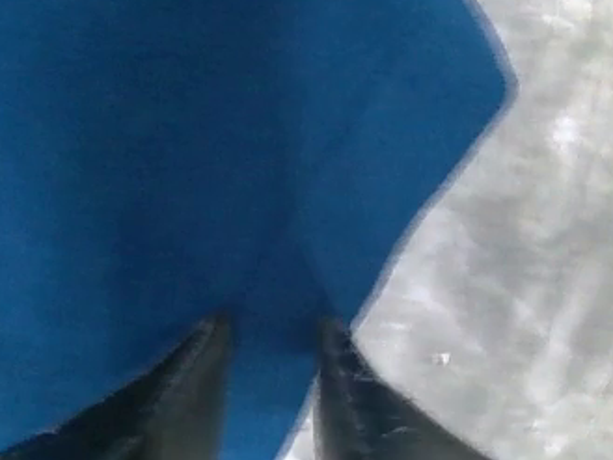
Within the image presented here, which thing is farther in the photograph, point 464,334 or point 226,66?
point 464,334

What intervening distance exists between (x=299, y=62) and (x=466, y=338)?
7.4 cm

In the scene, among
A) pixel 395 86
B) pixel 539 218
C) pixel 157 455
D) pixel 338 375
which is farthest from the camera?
pixel 539 218

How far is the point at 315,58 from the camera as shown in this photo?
0.413ft

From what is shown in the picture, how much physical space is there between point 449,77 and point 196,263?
5.9cm

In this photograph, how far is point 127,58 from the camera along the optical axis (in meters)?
0.121

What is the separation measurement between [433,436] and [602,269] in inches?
3.54

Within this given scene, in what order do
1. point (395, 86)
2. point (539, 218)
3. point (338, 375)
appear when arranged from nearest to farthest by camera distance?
1. point (338, 375)
2. point (395, 86)
3. point (539, 218)

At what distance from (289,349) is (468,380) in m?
0.045

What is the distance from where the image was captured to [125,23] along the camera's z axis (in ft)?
0.390

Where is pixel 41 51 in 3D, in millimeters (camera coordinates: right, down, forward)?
(-43, -29, 118)

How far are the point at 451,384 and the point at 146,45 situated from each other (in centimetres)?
10.1

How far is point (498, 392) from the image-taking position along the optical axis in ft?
0.563

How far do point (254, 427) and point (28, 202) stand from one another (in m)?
0.070

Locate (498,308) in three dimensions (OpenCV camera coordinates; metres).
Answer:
(0.042, 0.017, 0.160)

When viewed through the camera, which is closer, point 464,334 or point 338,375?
point 338,375

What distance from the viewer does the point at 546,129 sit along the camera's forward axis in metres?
0.142

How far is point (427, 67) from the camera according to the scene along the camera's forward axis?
0.130m

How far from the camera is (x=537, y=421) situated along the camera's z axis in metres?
0.178

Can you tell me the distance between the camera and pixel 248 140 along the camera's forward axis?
132 millimetres

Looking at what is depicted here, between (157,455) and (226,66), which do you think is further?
(226,66)

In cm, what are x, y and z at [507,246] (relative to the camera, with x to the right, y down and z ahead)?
(4.2, 0.4, 15.3)

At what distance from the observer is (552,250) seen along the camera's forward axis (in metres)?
0.155
